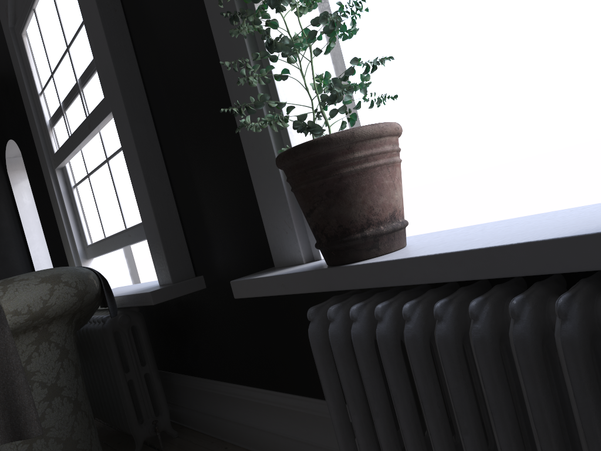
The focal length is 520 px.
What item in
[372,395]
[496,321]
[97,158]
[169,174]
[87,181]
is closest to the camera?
[496,321]

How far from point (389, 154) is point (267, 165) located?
0.56 metres

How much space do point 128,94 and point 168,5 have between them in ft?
1.72

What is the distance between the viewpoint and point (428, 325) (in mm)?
1173

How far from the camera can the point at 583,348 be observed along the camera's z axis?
2.89 feet

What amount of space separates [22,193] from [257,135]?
4.90 meters

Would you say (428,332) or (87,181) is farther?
(87,181)

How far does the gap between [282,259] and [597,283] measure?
3.65 ft

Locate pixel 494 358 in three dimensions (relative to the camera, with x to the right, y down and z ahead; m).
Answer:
(0.38, 0.24, 1.02)

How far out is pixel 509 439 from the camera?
1023 mm

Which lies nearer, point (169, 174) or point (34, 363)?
point (34, 363)

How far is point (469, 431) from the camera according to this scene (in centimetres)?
109

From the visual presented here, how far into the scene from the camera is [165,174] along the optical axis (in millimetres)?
2726

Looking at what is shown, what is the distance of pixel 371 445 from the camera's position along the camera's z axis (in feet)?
4.50

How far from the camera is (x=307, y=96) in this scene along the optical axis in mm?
1942

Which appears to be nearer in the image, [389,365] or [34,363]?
[389,365]

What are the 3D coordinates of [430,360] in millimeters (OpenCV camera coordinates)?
(291, 279, 1163)

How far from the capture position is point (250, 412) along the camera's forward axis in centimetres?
258

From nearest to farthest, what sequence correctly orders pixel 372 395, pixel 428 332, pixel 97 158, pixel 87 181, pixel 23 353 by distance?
pixel 428 332 < pixel 372 395 < pixel 23 353 < pixel 97 158 < pixel 87 181

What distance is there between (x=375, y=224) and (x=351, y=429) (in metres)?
0.58

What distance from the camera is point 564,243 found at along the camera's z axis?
94 centimetres

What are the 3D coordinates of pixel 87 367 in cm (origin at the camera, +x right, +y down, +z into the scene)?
(-140, 86, 341)

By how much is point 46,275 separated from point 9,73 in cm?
355
